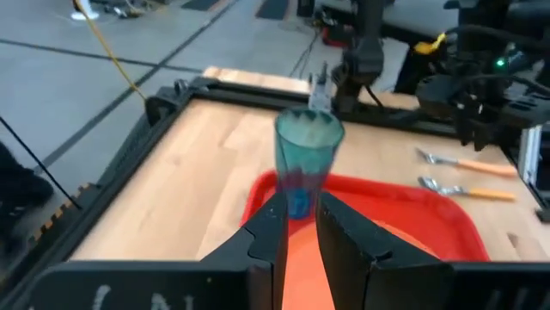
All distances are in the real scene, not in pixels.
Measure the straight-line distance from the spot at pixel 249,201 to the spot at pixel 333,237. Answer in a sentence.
The distance of the spot at pixel 249,201 from the spot at pixel 333,237 is about 36 cm.
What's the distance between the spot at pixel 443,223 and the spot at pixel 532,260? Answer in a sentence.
Taking depth into account, the spot at pixel 443,223 and the spot at pixel 532,260 are 13 cm apart.
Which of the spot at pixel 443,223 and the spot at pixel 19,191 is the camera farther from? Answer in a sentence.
Seen from the camera, of the spot at pixel 443,223 and the spot at pixel 19,191 the further one is the spot at pixel 19,191.
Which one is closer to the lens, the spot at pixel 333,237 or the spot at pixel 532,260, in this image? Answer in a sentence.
Of the spot at pixel 333,237 and the spot at pixel 532,260, the camera is closer to the spot at pixel 333,237.
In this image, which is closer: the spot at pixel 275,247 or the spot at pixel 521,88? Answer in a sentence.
Of the spot at pixel 275,247 and the spot at pixel 521,88, the one in front from the camera's view is the spot at pixel 275,247.
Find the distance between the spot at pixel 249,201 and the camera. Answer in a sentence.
Looking through the camera, the spot at pixel 249,201 is about 43 cm away.
